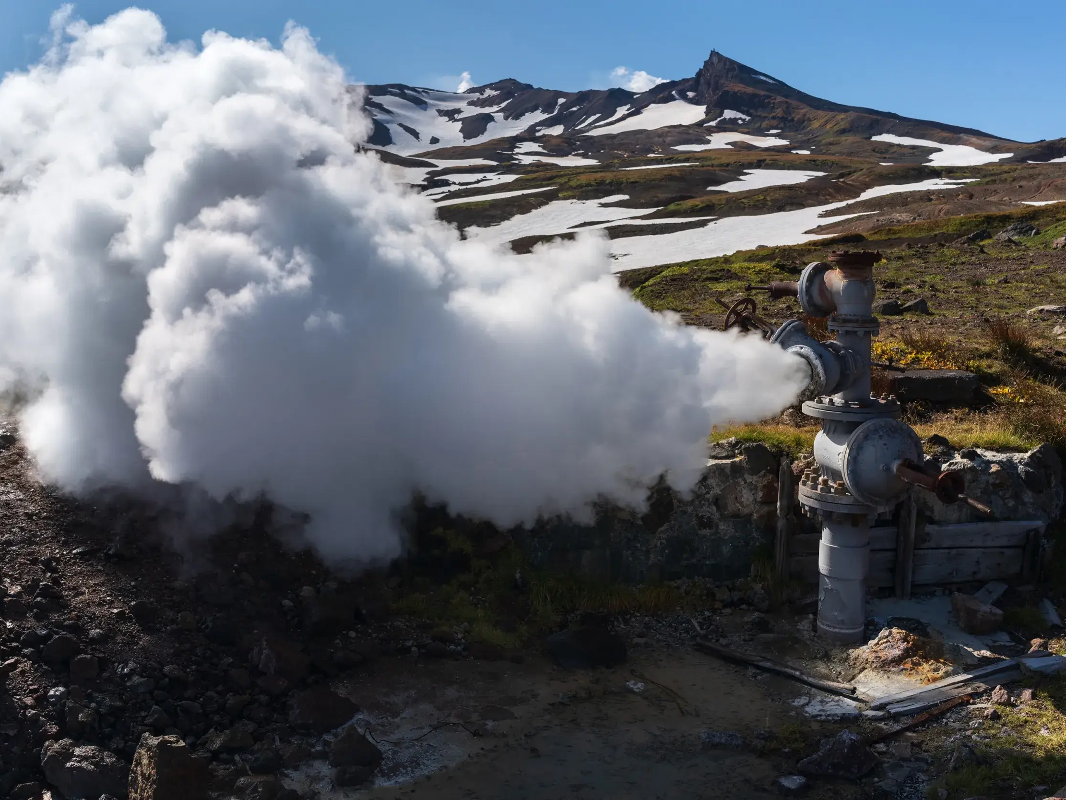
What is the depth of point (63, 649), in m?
5.988
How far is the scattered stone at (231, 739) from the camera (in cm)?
567.6
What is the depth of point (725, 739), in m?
6.016
